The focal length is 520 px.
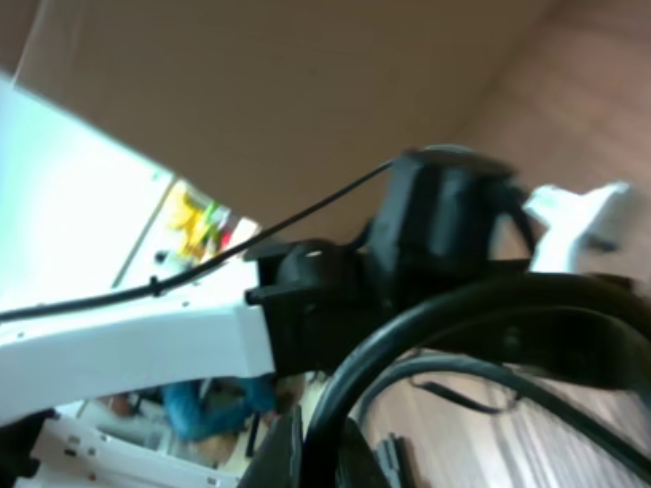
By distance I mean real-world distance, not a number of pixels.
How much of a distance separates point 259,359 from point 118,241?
2859mm

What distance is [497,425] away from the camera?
0.479 metres

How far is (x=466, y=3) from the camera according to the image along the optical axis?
2.374ft

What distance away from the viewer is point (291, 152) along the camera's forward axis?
825 millimetres

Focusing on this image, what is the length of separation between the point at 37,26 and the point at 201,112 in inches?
9.64

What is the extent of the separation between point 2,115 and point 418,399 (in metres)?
2.790

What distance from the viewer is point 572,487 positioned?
1.285 feet

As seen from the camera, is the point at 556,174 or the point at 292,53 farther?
the point at 292,53

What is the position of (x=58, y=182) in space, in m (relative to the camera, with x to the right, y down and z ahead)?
(-1.440, -0.331, 2.758)

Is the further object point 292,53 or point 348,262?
point 292,53

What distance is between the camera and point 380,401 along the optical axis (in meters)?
0.648

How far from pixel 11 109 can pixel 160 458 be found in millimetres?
2784

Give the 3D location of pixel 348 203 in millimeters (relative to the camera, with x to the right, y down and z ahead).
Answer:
(38, -68, 866)

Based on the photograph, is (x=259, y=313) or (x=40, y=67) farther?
(x=40, y=67)

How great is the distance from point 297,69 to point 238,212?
0.257m

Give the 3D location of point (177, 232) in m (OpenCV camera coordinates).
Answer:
(-0.763, -0.061, 2.666)

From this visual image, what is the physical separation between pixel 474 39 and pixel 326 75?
8.63 inches

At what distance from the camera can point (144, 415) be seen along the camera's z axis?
8.562 ft

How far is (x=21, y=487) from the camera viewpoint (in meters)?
0.304

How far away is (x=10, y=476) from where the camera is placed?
0.987 feet

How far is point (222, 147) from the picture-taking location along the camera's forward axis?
813 millimetres

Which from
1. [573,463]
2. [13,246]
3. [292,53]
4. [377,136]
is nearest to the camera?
[573,463]

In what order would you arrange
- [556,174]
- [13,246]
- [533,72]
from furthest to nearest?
[13,246], [533,72], [556,174]
